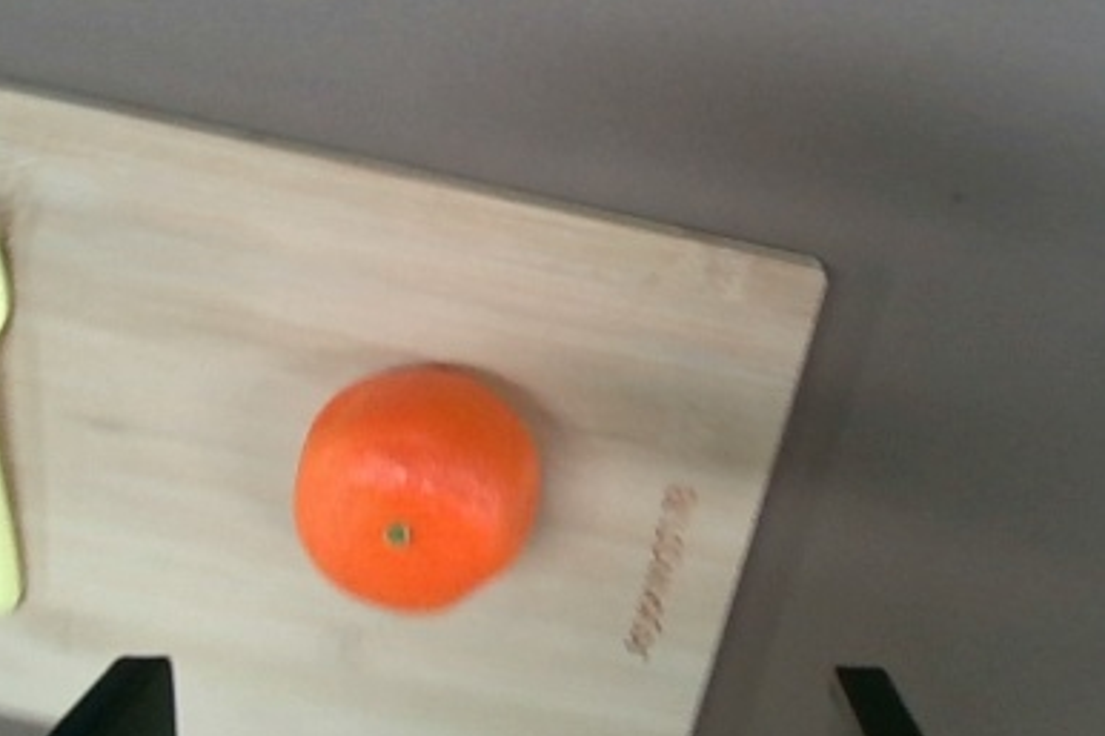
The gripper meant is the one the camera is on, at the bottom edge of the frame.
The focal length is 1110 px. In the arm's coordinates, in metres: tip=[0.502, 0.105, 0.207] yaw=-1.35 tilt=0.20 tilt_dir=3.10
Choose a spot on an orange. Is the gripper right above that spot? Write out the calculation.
Orange: pixel (422, 459)
Where the gripper would land: (572, 324)
Gap right in the image ≈ -0.041 m
Gap up in the image ≈ -0.025 m
Image right, in the arm's axes = (cos(yaw), sin(yaw)) = (cos(-1.35), sin(-1.35)) = (0.219, -0.976)
Image up, in the arm's axes = (-sin(yaw), cos(yaw)) = (0.976, 0.219)
Move = gap right × image right + gap up × image up = -0.041 × (0.219, -0.976) + (-0.025) × (0.976, 0.219) = (-0.033, 0.035) m
Goal = tip + move = (0.502, 0.105) + (-0.033, 0.035) = (0.469, 0.140) m
Distance to move = √((-0.033)² + 0.035²) = 0.048 m
Lined up (within 0.02 m)? 0.048 ≥ 0.02, so no
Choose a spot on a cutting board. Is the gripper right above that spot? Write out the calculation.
Cutting board: pixel (210, 279)
Where the gripper would land: (572, 324)
Gap right in the image ≈ -0.117 m
Gap up in the image ≈ 0.016 m
Image right, in the arm's axes = (cos(yaw), sin(yaw)) = (cos(-1.35), sin(-1.35)) = (0.219, -0.976)
Image up, in the arm's axes = (-sin(yaw), cos(yaw)) = (0.976, 0.219)
Move = gap right × image right + gap up × image up = -0.117 × (0.219, -0.976) + 0.016 × (0.976, 0.219) = (-0.010, 0.118) m
Goal = tip + move = (0.502, 0.105) + (-0.010, 0.118) = (0.492, 0.223) m
Distance to move = √((-0.010)² + 0.118²) = 0.118 m
Lined up (within 0.02 m)? 0.118 ≥ 0.02, so no
